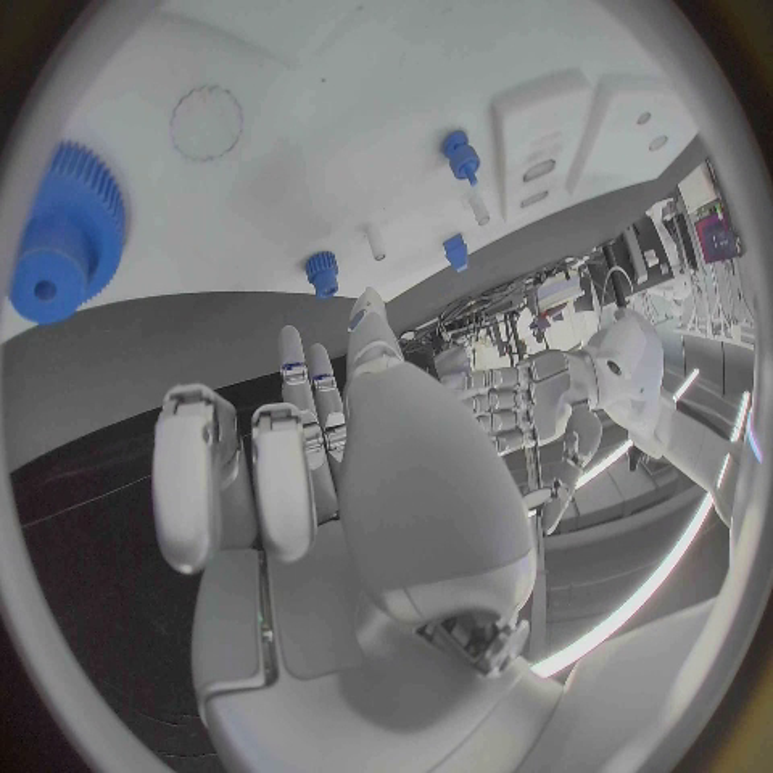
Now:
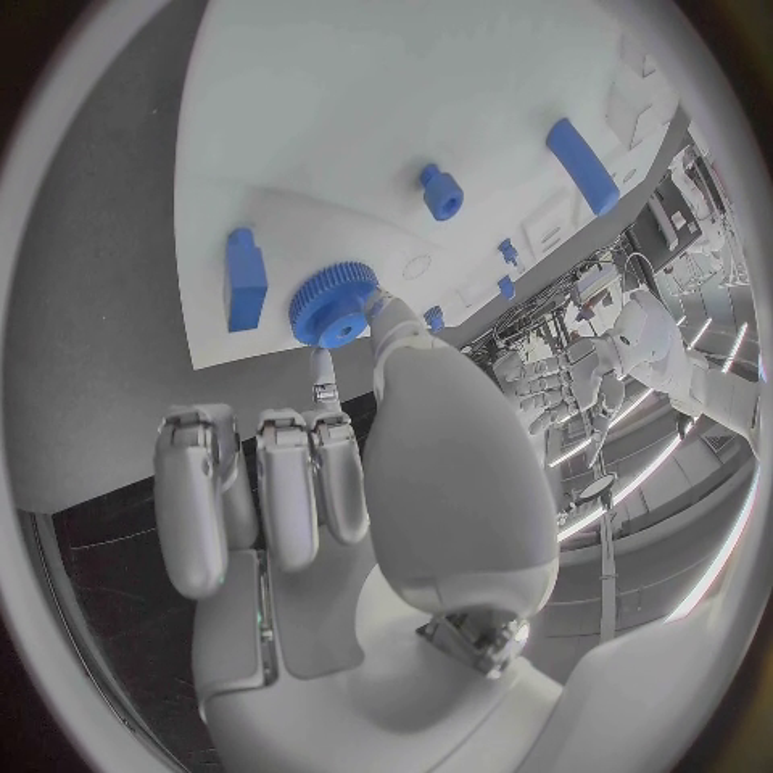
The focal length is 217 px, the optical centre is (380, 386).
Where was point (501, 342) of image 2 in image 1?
[447, 334]
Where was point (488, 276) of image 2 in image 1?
[425, 221]
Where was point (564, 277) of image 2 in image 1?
[527, 277]
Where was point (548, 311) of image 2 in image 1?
[501, 311]
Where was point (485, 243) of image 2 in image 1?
[407, 117]
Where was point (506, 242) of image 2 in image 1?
[458, 140]
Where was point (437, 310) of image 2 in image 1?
[324, 259]
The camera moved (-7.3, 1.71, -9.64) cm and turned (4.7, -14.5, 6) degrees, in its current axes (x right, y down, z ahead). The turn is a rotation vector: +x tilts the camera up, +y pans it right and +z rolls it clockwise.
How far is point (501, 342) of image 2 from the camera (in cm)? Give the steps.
Same point in image 1: (447, 334)
Lens distortion: too large to triangulate
Estimated depth ~ 75.1 cm
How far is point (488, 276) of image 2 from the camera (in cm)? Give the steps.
Same point in image 1: (425, 221)
Lens distortion: too large to triangulate
Estimated depth ~ 23.2 cm
